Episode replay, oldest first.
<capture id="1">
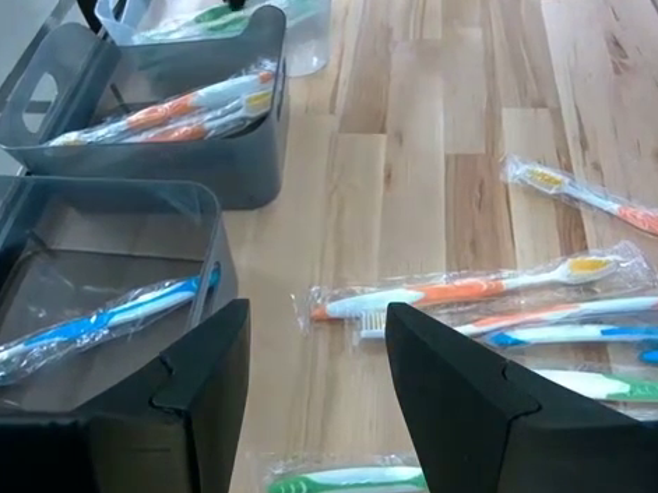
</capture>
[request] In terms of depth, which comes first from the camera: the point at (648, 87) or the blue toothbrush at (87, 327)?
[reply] the blue toothbrush at (87, 327)
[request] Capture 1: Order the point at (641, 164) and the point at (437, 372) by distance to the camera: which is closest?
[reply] the point at (437, 372)
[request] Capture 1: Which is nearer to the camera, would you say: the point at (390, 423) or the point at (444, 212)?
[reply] the point at (390, 423)
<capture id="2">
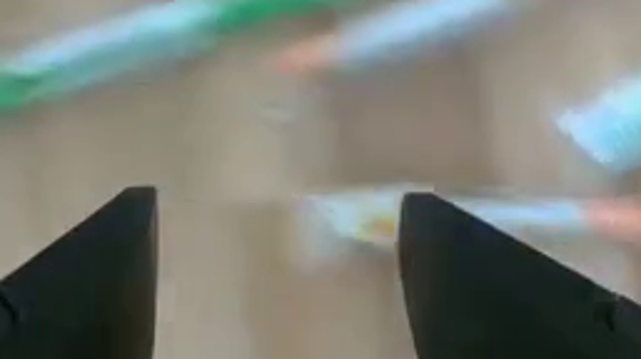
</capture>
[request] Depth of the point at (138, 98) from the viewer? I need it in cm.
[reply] ~21.3cm
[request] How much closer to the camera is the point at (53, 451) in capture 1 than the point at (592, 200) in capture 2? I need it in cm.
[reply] 19.0cm
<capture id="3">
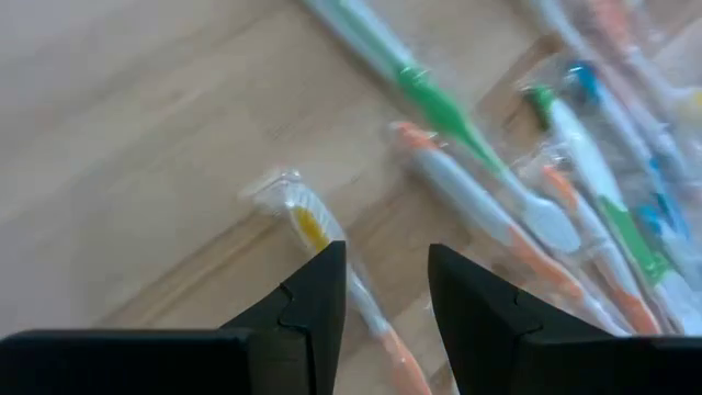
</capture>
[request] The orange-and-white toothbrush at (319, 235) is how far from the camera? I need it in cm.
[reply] ~13.1cm
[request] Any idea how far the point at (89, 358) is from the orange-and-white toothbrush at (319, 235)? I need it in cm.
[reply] ~9.8cm
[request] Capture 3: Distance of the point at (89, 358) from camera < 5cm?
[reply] yes
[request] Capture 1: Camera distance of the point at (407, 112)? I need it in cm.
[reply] ~38.0cm
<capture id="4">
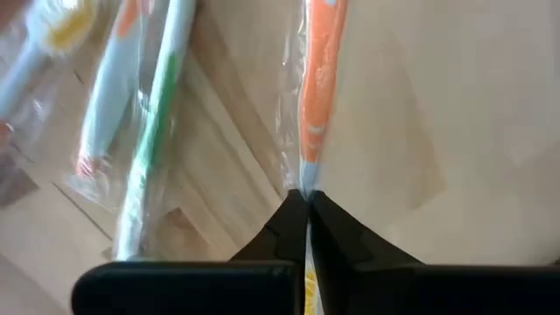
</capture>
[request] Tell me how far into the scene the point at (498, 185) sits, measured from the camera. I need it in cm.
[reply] ~17.3cm
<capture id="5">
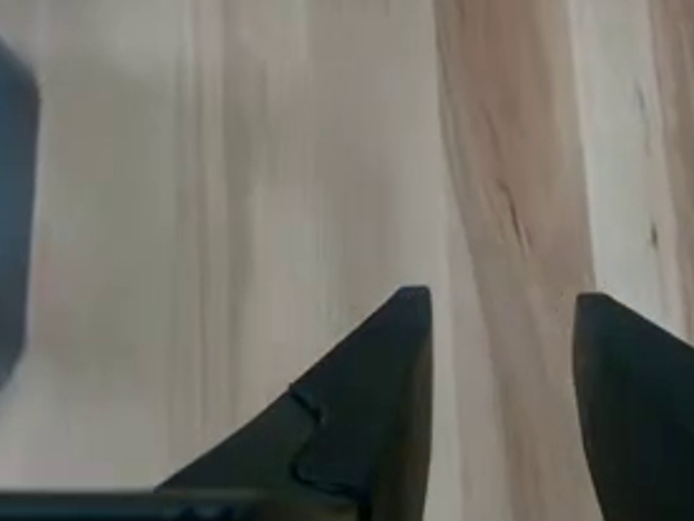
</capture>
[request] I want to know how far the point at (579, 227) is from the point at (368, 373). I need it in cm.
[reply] ~18.0cm
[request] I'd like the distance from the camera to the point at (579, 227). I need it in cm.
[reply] ~24.6cm
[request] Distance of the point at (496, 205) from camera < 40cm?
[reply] yes
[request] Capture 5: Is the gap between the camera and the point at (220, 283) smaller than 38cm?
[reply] yes
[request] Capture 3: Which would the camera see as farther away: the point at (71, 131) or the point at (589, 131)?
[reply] the point at (589, 131)
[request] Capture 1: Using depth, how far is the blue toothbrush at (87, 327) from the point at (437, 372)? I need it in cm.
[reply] ~26.4cm
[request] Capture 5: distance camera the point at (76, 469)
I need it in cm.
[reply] ~26.3cm
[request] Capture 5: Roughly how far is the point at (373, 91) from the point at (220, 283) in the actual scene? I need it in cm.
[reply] ~7.9cm
